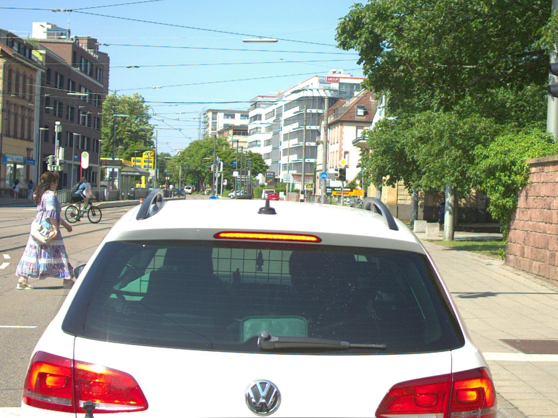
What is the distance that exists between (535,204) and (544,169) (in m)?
0.87

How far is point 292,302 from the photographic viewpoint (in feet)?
12.3

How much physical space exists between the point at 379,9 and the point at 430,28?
1.37 metres

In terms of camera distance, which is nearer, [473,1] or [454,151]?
[473,1]

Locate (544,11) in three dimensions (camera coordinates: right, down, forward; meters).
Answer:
(5.79, -4.29, 25.99)

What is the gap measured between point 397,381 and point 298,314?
0.40 metres

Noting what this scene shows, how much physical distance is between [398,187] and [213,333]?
55.4m

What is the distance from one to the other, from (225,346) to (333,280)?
1.34ft

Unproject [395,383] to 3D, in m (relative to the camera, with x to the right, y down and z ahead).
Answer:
(0.36, 0.54, 3.72)

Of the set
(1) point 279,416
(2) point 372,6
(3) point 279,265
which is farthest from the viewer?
(2) point 372,6

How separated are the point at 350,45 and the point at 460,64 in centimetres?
364

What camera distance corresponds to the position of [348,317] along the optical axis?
3714 millimetres

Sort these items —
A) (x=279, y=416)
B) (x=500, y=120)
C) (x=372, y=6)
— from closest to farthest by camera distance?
(x=279, y=416)
(x=372, y=6)
(x=500, y=120)

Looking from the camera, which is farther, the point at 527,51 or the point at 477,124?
the point at 477,124

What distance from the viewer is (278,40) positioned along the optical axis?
5795 centimetres

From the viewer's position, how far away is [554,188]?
65.5 ft

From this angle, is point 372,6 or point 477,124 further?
point 477,124

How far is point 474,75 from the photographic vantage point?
2909 centimetres

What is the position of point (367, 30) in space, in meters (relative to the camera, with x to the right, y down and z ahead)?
(2.06, -4.15, 27.89)

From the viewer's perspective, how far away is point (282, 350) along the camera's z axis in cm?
372

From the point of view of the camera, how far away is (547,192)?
20463mm

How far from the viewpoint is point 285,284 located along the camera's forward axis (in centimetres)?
378

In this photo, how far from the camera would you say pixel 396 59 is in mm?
27441
